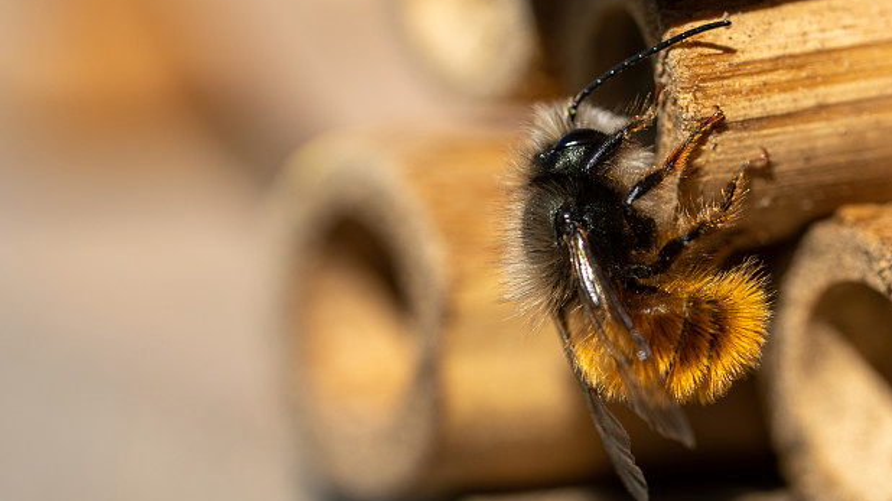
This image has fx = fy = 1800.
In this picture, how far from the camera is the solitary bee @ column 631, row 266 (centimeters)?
6.7 cm
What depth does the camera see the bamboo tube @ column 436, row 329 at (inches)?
3.0 in
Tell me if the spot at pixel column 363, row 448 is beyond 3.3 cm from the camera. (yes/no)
Yes
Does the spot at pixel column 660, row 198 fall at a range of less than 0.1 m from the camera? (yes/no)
Yes
